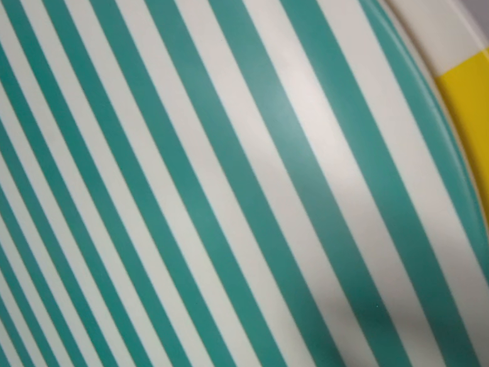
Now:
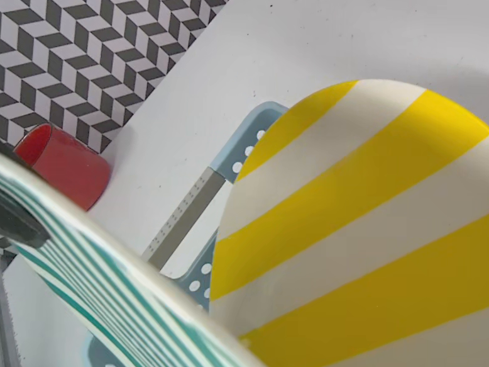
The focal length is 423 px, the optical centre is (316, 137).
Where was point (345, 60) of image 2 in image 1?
out of view
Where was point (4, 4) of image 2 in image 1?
out of view
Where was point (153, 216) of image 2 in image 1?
out of view
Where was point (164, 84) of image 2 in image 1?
out of view
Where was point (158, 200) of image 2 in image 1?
out of view
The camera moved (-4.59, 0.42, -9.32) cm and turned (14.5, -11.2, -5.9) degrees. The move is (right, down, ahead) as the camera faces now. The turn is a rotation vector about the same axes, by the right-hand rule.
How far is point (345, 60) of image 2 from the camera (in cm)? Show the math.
In image 1: out of view, so can't triangulate
Estimated depth ≈ 41.5 cm
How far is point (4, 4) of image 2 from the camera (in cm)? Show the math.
In image 1: out of view, so can't triangulate
Estimated depth ≈ 54.7 cm
